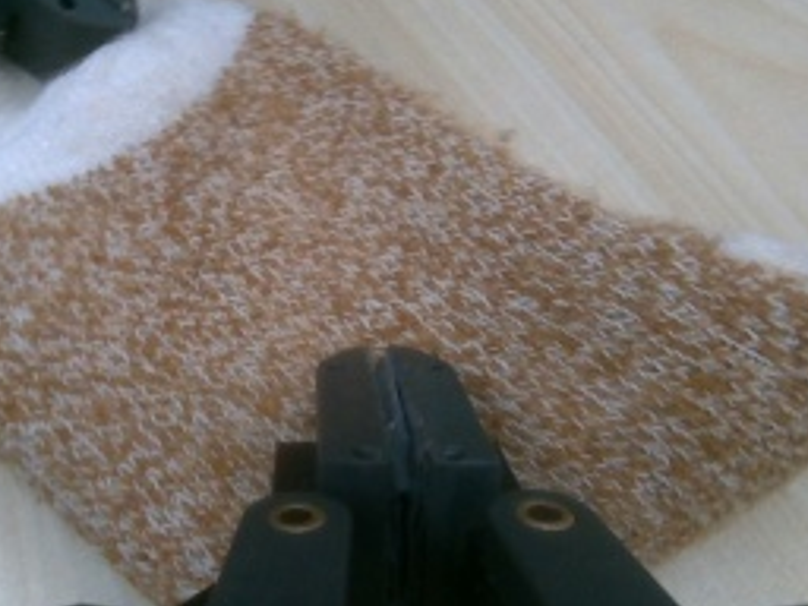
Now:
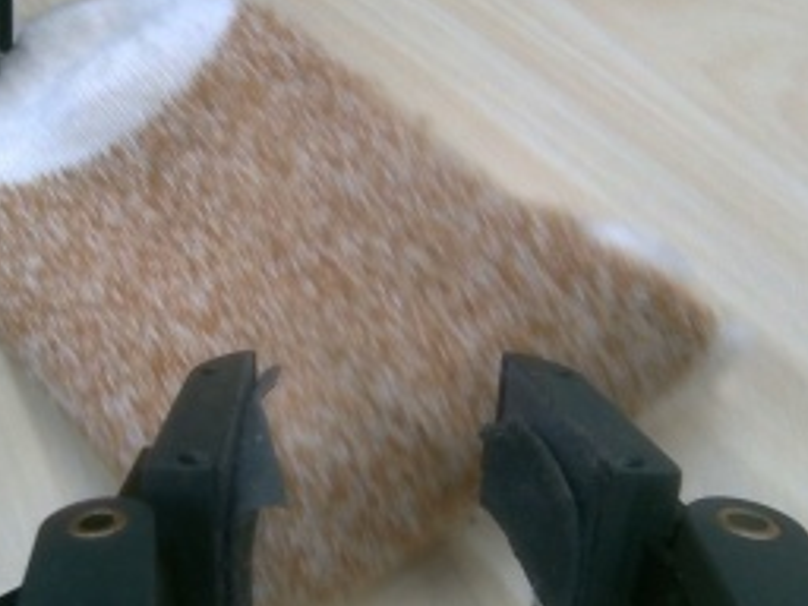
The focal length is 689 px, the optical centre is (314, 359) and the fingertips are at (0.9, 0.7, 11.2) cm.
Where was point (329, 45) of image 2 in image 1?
[371, 54]
